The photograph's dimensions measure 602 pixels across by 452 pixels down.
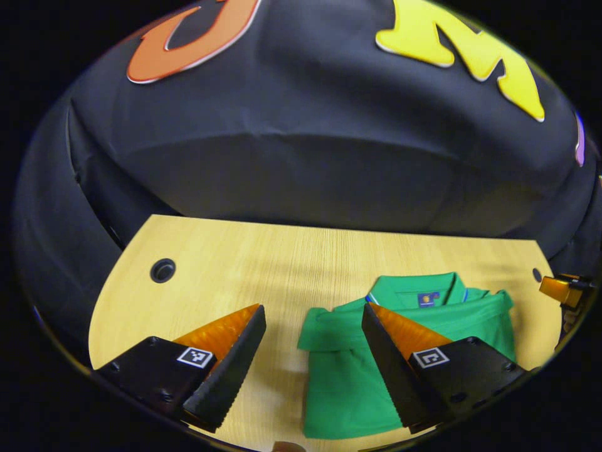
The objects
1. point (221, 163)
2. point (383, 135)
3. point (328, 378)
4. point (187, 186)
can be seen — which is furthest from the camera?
point (187, 186)

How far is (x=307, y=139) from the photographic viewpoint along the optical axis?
241 mm

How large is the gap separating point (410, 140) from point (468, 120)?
10.3cm

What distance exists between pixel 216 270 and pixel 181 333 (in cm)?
12.4

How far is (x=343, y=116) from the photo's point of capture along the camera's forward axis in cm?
21.2

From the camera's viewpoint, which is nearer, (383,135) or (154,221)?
(383,135)

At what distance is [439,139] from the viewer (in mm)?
201

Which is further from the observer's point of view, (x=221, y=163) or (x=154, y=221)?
(x=154, y=221)

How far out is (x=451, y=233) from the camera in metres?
0.321

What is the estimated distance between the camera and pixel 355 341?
7.65 inches

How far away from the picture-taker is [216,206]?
34.8 cm

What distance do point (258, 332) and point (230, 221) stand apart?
0.282 metres

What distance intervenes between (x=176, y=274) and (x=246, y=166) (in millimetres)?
221

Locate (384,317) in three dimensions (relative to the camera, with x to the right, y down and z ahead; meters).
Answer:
(0.056, 0.071, 0.116)

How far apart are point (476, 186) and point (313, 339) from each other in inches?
14.31

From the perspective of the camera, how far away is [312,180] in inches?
11.31

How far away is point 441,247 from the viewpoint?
305 millimetres

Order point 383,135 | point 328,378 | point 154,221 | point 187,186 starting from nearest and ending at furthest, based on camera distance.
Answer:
point 328,378 → point 383,135 → point 187,186 → point 154,221

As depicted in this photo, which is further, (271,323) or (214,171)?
(214,171)

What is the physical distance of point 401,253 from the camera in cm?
30.3

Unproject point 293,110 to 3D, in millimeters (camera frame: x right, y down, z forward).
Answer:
(-13, -166, 215)

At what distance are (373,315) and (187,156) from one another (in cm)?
34.3

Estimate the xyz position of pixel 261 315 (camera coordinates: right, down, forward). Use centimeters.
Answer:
(-3.1, 7.6, 13.5)
